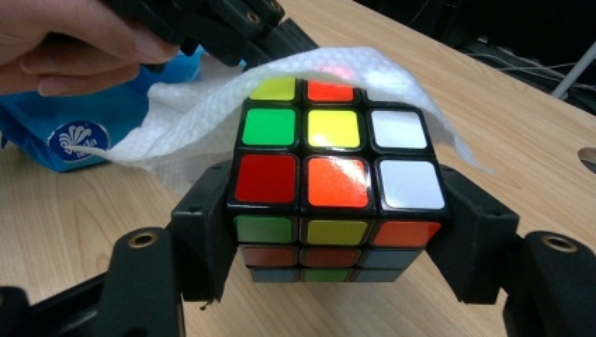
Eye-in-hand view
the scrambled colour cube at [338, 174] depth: 6.9 cm
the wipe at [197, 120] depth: 10.0 cm
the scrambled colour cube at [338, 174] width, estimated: 4.8 cm
